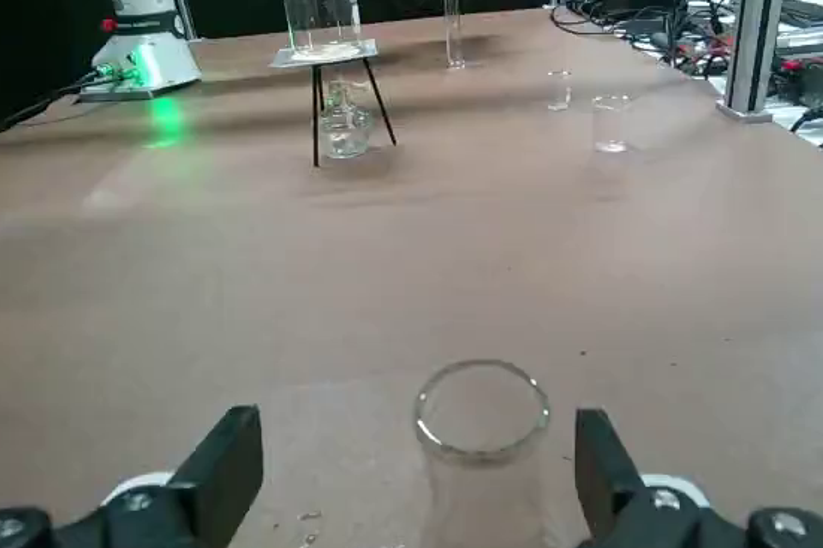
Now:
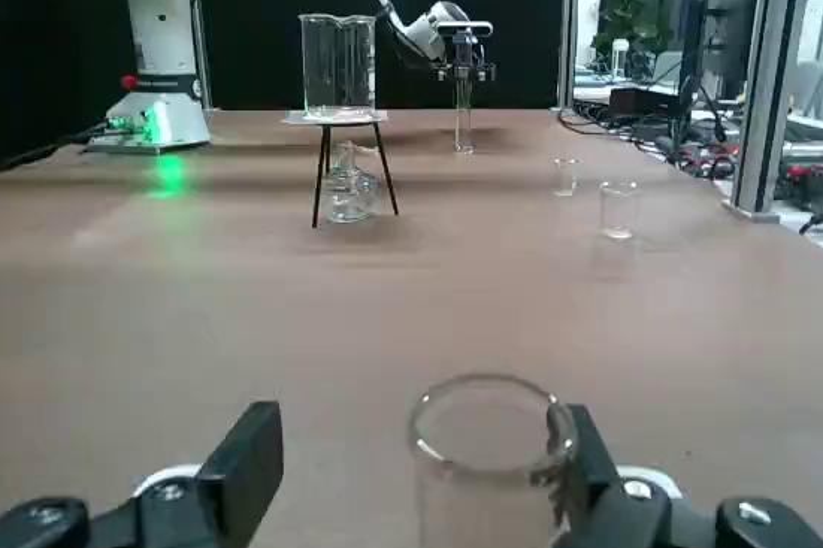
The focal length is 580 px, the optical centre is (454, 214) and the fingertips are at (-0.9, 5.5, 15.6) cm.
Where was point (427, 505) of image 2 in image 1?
[437, 478]
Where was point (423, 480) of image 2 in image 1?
[430, 458]
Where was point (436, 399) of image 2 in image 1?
[433, 389]
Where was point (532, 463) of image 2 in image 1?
[527, 435]
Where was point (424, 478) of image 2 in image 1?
[431, 458]
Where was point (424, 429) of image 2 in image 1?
[425, 416]
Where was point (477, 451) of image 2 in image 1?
[475, 429]
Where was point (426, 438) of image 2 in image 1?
[427, 423]
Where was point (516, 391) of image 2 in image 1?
[503, 375]
